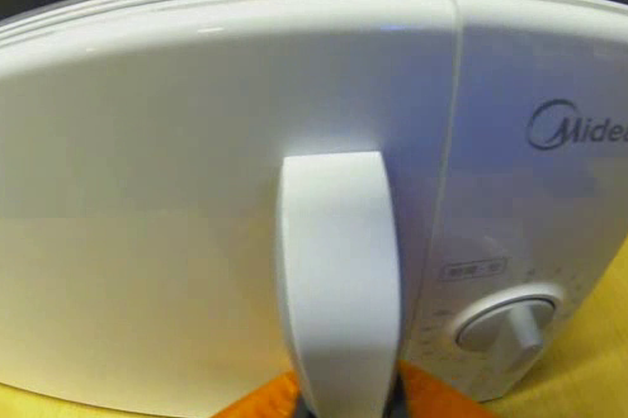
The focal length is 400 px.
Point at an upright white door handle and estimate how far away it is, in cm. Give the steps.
Pixel: (335, 276)
Opposite edges: (280, 304), (401, 295)
Span in pixels = sqrt((401 - 280)^2 + (304 - 295)^2) = 121 px
True span ≈ 2.1 cm
Depth = focal length * true span / span in pixels = 400 * 2.1 / 121 = 6.9 cm
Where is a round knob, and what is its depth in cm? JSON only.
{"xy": [509, 323], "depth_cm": 11.5}
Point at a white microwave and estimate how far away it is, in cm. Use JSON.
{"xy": [147, 200], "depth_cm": 8.2}
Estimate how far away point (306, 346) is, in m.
0.069
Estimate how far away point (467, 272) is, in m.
0.104
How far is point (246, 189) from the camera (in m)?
0.082
